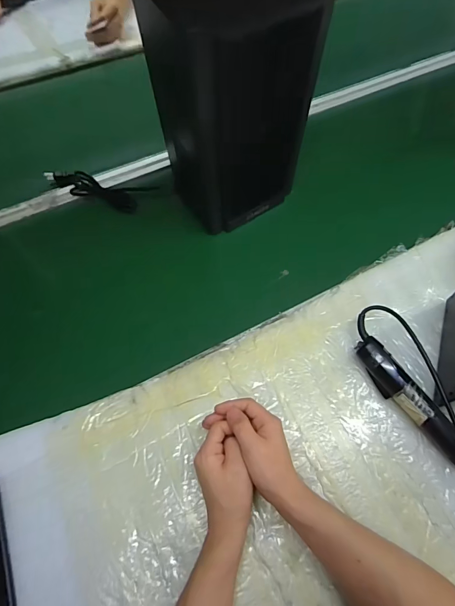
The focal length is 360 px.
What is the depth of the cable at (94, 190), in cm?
71.0
